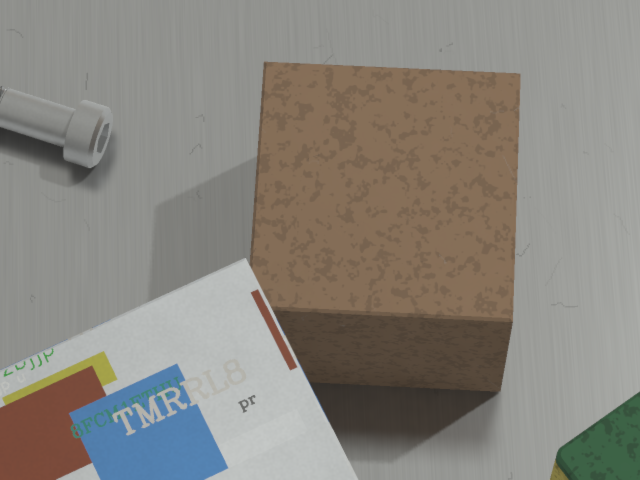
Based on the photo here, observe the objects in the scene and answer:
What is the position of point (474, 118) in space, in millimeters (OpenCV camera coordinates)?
(42, -33, 694)

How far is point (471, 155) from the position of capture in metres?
0.691

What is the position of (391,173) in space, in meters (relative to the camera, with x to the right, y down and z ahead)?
(0.019, -0.018, 0.689)

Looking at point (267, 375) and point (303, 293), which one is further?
point (303, 293)

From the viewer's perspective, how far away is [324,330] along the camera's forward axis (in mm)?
690

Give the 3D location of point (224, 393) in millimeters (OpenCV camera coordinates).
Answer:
(-21, 33, 558)

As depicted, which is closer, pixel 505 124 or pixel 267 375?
pixel 267 375

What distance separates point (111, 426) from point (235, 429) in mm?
27

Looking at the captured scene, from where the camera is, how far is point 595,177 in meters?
0.756

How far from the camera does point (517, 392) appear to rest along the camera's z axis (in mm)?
733

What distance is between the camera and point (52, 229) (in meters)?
0.752

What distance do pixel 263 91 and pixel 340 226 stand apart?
4.4 centimetres

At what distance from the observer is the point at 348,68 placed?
70.0cm

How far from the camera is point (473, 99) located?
696 millimetres

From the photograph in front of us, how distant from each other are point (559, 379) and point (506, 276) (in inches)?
2.59

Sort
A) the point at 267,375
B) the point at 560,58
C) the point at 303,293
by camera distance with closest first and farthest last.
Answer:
the point at 267,375, the point at 303,293, the point at 560,58

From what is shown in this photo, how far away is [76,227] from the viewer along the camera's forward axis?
0.752m

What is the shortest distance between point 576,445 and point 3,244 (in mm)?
180

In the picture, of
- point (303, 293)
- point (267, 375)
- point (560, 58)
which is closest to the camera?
point (267, 375)

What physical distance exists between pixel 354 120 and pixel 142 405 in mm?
160

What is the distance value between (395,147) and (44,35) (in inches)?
5.38

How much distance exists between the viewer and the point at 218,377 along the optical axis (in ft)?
1.835
